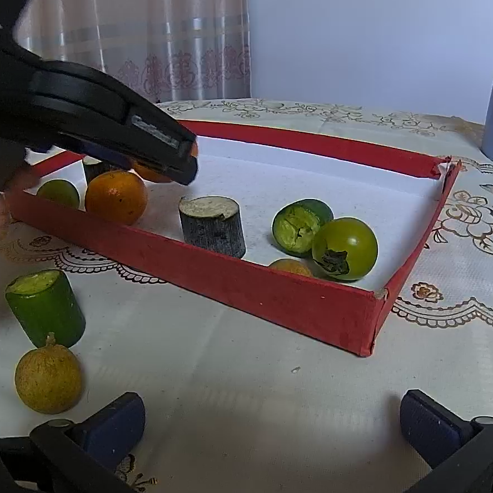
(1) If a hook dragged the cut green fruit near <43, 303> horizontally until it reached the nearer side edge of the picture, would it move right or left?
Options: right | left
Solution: left
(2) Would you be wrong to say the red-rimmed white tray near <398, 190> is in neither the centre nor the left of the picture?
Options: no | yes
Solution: no
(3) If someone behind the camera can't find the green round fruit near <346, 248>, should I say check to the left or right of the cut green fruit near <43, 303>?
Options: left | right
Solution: right
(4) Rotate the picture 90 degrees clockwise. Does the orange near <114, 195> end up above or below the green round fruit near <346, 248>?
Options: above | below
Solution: above
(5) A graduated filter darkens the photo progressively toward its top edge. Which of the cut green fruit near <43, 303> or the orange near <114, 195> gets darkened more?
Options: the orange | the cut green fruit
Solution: the orange
